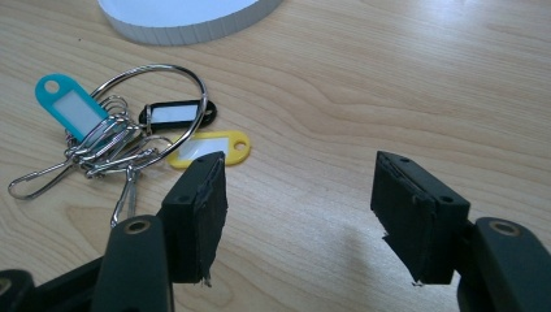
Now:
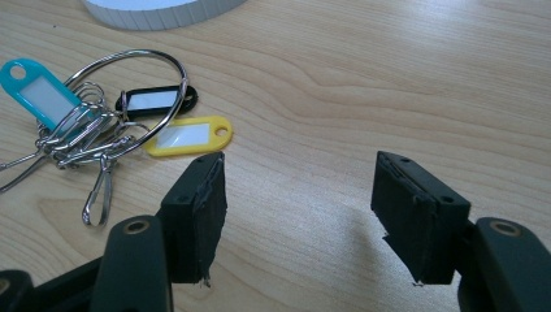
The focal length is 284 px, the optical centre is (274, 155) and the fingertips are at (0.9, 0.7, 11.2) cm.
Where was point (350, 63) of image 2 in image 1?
[362, 81]
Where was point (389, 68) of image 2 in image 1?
[399, 88]
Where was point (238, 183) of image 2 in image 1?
[256, 196]
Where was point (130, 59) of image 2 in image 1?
[152, 73]
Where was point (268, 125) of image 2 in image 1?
[284, 141]
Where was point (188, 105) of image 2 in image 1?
[208, 119]
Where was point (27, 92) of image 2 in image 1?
[59, 105]
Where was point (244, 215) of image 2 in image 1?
[262, 226]
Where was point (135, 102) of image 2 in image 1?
[158, 114]
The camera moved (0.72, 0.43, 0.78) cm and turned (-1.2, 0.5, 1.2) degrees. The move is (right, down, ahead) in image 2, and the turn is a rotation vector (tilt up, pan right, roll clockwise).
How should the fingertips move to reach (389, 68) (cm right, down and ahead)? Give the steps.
In image 1: (399, 88)
Lens distortion: small
With the camera's turn undone = (399, 88) rotated by (1.2, -0.5, -1.2) degrees = (395, 79)
Parallax in y = 79 - 68 = 11 px
Pixels from centre = 79 - 155 = -76 px
Depth = (focal length * move down - pixels from centre * move ahead) / parallax = (284 * 0.43 - (-76) * 0.78) / 11 = (122.12 - (-59.28)) / 11 = 181.4 / 11 = 16.5 cm
Right of the camera = (x - centre x) * depth / focal length = (389 - 274) * 16.5 / 284 = 6.7 cm
Down from the camera = (y - centre y) * depth / focal length = (68 - 155) * 16.5 / 284 = -5.1 cm
From the fingertips = (right, down, depth) - fingertips = (6.7, -5.1, 16.5) - (0.9, 0.7, 11.2) = (5.8, -5.8, 5.3) cm
Between the fingers? no
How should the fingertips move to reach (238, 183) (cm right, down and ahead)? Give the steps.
In image 1: (256, 196)
Lens distortion: small
With the camera's turn undone = (256, 196) rotated by (1.2, -0.5, -1.2) degrees = (254, 190)
Parallax in x = 254 - 238 = 16 px
Pixels from centre = 254 - 274 = -20 px
Depth = (focal length * move right - pixels from centre * move ahead) / parallax = (284 * 0.72 - (-20) * 0.78) / 16 = (204.48 - (-15.6)) / 16 = 220.08 / 16 = 13.8 cm
Right of the camera = (x - centre x) * depth / focal length = (238 - 274) * 13.8 / 284 = -1.7 cm
Down from the camera = (y - centre y) * depth / focal length = (183 - 155) * 13.8 / 284 = 1.4 cm
From the fingertips = (right, down, depth) - fingertips = (-1.7, 1.4, 13.8) - (0.9, 0.7, 11.2) = (-2.6, 0.7, 2.6) cm
Between the fingers? no
